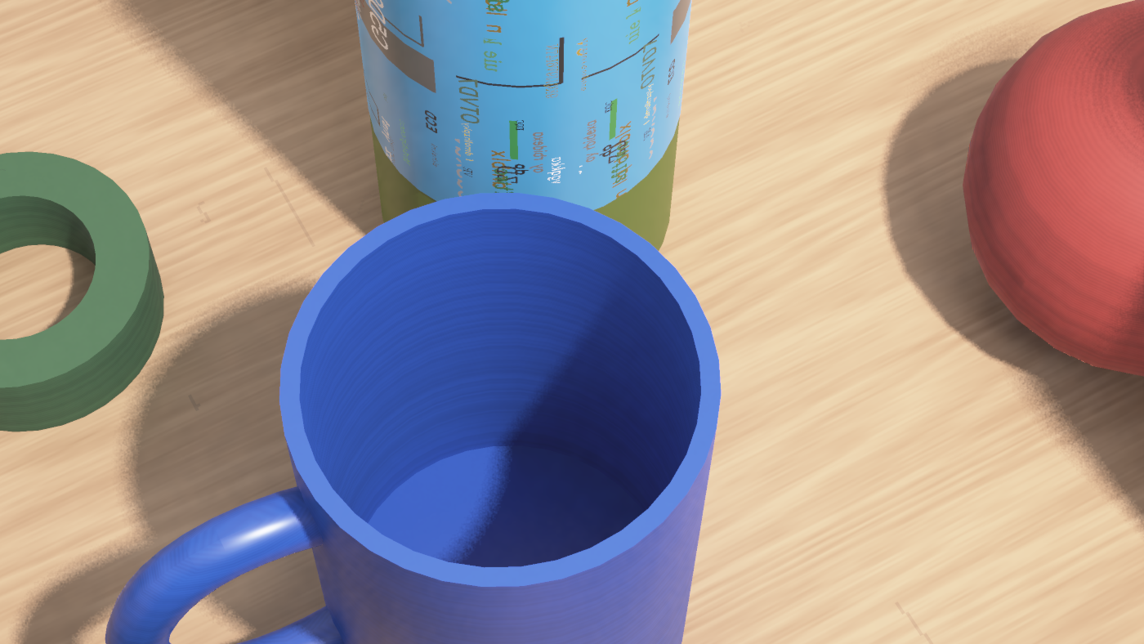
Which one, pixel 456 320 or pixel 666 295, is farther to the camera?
pixel 456 320

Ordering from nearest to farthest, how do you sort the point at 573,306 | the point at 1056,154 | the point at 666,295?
the point at 666,295
the point at 573,306
the point at 1056,154

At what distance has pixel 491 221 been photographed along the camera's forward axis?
34.8 cm

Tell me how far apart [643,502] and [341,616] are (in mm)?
73

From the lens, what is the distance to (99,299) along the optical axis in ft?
1.38

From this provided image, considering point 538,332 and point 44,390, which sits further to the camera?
point 44,390

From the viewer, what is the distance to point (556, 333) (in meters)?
0.38

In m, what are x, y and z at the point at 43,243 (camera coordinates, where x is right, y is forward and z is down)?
(-0.108, 0.446, -0.016)

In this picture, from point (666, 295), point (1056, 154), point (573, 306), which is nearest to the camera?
point (666, 295)

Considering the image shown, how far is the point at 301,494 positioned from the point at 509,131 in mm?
79

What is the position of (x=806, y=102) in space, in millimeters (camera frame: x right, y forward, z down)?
(50, 465, -47)

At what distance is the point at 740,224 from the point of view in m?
0.45

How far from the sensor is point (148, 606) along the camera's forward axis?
0.33m

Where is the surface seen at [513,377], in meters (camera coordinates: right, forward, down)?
(-0.011, 0.396, 0.010)

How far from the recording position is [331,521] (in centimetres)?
32.1

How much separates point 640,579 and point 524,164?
0.286 ft

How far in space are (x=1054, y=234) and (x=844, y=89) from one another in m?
0.09

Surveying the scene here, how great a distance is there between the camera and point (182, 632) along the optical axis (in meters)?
0.41

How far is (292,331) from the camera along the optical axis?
334mm

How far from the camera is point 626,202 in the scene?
0.41m

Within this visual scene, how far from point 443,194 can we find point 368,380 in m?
0.05

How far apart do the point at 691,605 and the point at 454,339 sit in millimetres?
73
